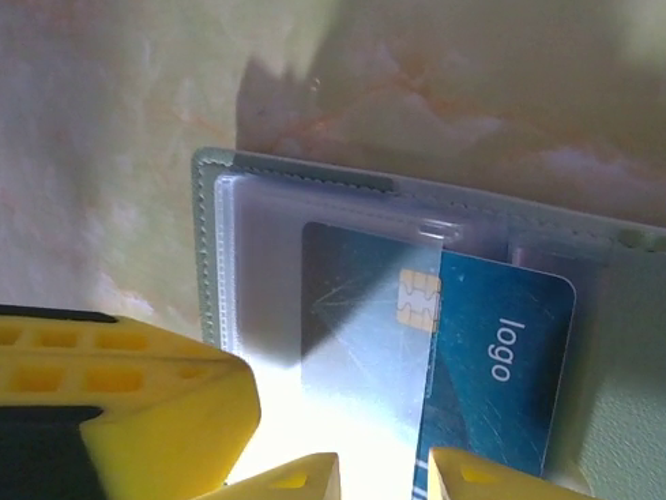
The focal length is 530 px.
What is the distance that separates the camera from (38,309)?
0.411 ft

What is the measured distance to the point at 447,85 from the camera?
9.8 cm

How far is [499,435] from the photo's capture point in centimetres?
9.6

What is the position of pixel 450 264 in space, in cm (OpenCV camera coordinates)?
(2.2, 0.3, 9.8)

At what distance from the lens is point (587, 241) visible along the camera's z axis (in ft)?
0.280

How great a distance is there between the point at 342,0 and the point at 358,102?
0.067ft

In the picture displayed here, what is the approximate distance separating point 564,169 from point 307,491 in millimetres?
65

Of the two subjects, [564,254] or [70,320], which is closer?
[564,254]

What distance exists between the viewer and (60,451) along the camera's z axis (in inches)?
3.29

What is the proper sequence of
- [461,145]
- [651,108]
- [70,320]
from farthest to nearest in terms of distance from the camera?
[70,320], [461,145], [651,108]

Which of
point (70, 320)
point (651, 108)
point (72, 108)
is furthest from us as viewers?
point (72, 108)

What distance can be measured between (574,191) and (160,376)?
84mm

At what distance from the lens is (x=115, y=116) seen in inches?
6.78

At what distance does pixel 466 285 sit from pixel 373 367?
31 mm

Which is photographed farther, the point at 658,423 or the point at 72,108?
the point at 72,108

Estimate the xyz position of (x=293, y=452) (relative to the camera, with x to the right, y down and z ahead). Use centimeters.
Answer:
(-1.1, 5.5, 14.3)

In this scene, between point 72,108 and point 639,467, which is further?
point 72,108

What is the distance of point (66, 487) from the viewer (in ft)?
0.278

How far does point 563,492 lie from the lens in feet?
0.226

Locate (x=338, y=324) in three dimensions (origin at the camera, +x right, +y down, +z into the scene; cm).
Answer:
(0.1, 1.7, 12.1)

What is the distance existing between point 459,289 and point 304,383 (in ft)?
0.177

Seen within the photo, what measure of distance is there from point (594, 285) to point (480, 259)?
20 millimetres

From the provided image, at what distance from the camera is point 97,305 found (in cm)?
20.9
